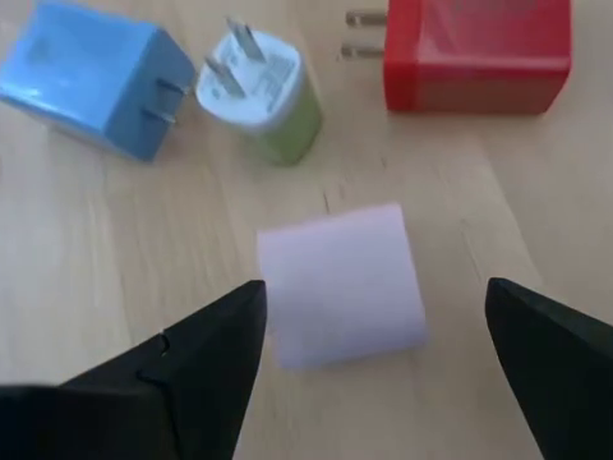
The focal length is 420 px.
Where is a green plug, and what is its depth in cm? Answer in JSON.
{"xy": [261, 95], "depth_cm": 12.3}
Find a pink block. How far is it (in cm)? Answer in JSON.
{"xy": [341, 288], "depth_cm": 11.7}
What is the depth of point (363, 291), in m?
0.116
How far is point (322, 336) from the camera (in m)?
0.117
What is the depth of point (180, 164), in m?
0.162
